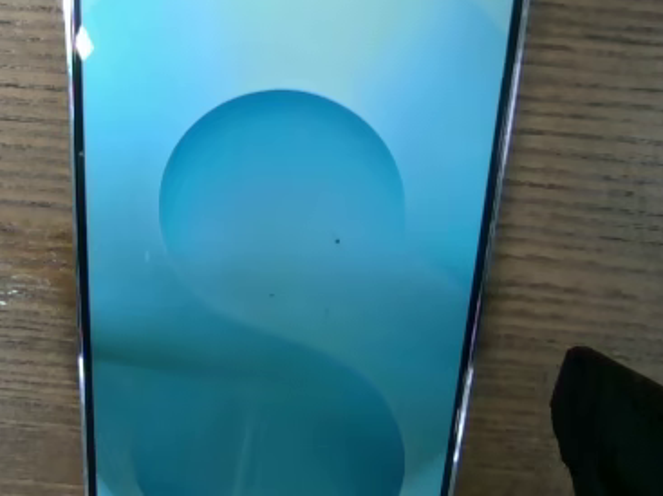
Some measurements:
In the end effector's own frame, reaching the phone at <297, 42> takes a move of 0 in right, 2 in up and 1 in forward.
